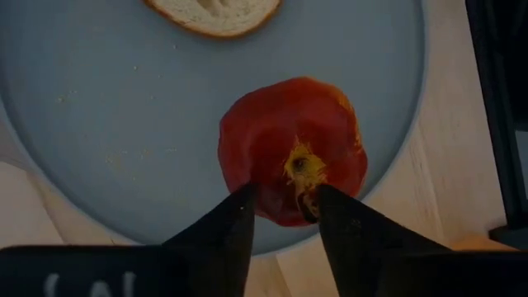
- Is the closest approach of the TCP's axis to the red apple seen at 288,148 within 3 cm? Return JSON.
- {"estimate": true}
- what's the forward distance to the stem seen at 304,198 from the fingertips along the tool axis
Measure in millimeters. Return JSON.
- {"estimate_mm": 5}
